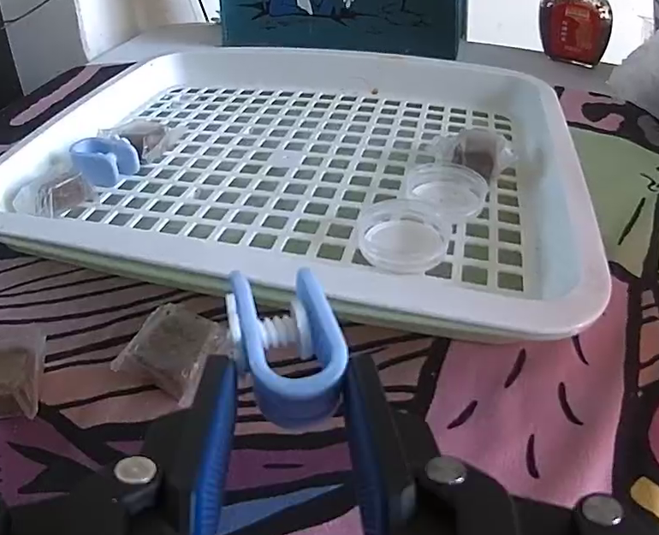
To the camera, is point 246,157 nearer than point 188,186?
No

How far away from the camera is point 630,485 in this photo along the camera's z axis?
14.7 centimetres

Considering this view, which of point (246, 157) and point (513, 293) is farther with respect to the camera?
point (246, 157)

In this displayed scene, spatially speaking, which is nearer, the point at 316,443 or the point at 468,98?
the point at 316,443

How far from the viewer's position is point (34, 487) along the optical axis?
0.15 metres

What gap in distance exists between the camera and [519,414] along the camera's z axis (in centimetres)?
17.5

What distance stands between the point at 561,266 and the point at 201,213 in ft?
0.56

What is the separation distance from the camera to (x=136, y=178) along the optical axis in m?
0.28

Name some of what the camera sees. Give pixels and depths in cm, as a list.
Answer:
- blue clip (289,354): 12.5 cm

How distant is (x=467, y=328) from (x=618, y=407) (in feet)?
0.24

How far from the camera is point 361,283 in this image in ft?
0.58

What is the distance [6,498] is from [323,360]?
126 mm

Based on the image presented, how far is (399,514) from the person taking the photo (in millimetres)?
74

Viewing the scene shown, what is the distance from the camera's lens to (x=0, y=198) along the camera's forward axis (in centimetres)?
25.6

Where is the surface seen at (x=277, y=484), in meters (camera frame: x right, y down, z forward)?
(-0.016, 0.070, 0.158)

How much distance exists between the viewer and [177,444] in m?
0.09

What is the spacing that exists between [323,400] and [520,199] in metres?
0.19

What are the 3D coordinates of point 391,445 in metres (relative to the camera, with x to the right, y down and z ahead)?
(0.011, 0.031, 0.087)
